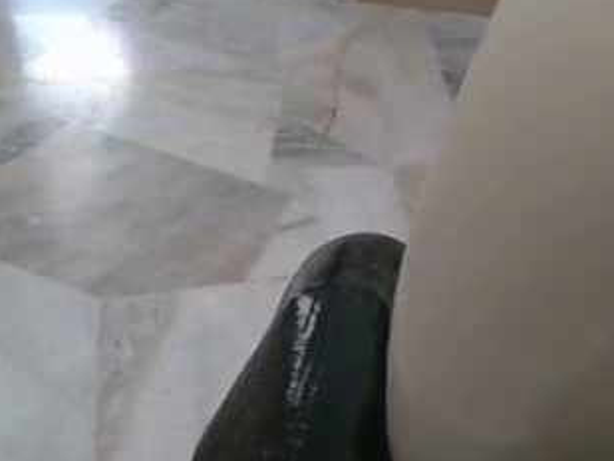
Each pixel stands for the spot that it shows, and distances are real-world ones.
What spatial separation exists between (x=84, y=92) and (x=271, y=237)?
44.7 centimetres

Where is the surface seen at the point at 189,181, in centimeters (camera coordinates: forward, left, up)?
(121.7, 17.0, 7.1)

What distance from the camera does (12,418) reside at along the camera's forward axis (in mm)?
911

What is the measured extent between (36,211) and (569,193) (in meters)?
1.147

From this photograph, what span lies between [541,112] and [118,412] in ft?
2.977

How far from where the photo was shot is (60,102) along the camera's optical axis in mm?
1340

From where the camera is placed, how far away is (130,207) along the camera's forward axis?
46.02 inches

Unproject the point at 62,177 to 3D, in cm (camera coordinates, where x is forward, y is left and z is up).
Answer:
(120.5, 35.0, 7.5)

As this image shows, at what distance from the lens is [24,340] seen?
38.87 inches

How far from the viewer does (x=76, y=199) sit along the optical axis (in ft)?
3.845

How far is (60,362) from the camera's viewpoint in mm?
967

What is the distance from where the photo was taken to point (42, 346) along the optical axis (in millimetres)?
982

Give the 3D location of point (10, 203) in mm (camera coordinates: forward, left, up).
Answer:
(1159, 407, 36)

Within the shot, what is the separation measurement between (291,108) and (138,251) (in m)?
0.408

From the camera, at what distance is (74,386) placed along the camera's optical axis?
946 millimetres

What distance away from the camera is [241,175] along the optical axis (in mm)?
1236
